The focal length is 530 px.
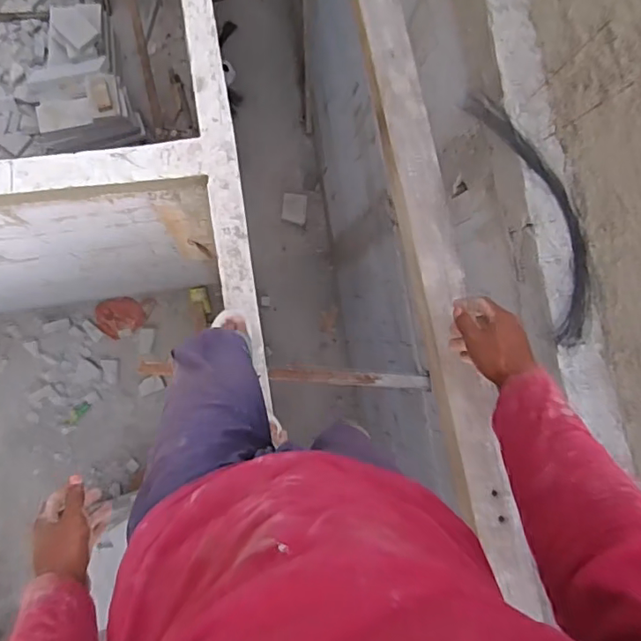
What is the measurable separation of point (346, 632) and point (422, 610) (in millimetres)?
39

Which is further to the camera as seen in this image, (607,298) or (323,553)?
(607,298)

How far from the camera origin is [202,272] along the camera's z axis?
9.062 feet

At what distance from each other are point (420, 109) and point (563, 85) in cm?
44.7

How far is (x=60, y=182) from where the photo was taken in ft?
4.350

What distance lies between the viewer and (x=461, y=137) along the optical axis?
5.958 feet

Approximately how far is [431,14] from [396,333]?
4.983 ft

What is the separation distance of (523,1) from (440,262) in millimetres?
879

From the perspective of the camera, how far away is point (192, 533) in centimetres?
47.0

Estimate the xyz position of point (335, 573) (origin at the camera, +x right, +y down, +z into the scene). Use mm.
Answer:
(7, 147, 328)

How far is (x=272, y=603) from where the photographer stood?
1.015 ft

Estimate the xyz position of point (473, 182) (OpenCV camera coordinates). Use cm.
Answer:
(51.0, -47.1, 178.2)

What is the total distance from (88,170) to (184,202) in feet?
1.129

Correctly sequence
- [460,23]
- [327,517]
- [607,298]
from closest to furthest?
1. [327,517]
2. [607,298]
3. [460,23]

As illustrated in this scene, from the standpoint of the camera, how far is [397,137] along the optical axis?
1.320 meters

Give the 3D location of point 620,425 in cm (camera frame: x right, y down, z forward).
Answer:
(78.2, 26.7, 148.4)

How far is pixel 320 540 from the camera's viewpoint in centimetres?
36.8

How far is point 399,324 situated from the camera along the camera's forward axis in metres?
2.767

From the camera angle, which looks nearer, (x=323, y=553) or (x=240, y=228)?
(x=323, y=553)

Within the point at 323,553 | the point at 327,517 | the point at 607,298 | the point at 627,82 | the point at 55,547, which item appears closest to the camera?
the point at 323,553

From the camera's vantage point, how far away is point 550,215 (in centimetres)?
150.7

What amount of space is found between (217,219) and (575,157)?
1.001 meters

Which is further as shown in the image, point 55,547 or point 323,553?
point 55,547
